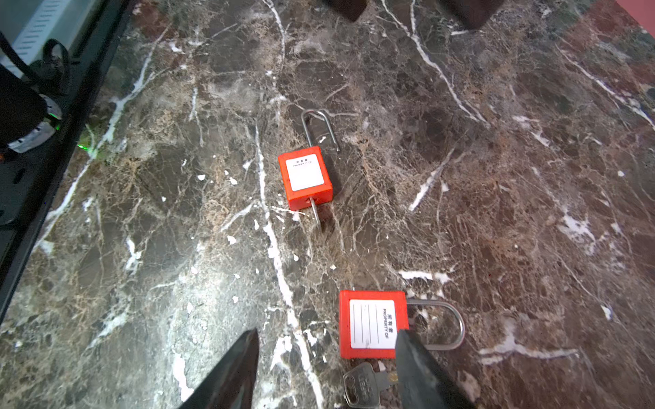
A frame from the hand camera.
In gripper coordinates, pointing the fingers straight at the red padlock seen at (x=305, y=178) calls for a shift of 1.4 cm left and 2.2 cm up.
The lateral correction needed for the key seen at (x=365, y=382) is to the right.
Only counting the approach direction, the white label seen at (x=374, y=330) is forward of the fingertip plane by 3.9 cm.
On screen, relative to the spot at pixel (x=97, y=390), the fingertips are higher.
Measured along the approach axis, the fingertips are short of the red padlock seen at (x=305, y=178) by 12.4 cm.
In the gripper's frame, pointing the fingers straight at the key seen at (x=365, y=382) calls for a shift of 2.9 cm right and 8.0 cm down.
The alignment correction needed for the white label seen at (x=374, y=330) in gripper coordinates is 3.3 cm right and 4.5 cm down.
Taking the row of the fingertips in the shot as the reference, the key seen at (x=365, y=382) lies below it.
